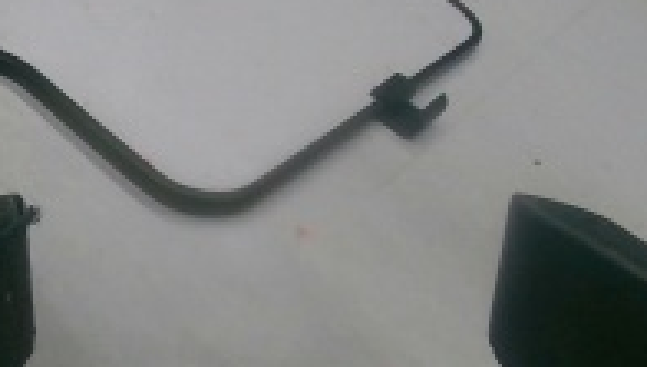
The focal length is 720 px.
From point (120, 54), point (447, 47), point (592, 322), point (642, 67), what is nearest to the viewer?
point (592, 322)

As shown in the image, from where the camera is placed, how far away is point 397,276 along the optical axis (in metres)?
0.178

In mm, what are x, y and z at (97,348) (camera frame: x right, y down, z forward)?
(-44, 32, 134)

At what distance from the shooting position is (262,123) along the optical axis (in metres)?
0.193

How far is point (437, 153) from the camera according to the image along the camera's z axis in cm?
21.8

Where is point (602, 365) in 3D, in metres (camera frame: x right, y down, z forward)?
(0.031, 0.020, 0.085)

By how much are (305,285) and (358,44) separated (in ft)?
0.330

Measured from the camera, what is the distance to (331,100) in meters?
0.210

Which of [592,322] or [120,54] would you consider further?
[120,54]

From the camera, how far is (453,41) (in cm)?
25.9

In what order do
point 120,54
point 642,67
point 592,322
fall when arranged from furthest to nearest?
point 642,67 → point 120,54 → point 592,322

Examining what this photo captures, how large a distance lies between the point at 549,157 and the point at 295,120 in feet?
0.283

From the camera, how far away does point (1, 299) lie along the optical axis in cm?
8.0

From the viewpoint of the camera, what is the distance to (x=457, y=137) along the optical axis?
227 millimetres

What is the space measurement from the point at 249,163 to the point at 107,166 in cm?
3.5

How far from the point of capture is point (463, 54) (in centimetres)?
25.7

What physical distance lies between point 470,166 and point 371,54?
4.8cm

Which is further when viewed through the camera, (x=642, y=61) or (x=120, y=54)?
(x=642, y=61)

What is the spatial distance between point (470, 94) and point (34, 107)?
5.55 inches

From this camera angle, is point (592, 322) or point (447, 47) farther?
point (447, 47)

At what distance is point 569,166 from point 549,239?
150mm

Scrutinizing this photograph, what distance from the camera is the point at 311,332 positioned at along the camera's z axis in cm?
15.6

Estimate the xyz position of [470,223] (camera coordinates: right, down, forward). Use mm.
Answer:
(38, 11, 201)
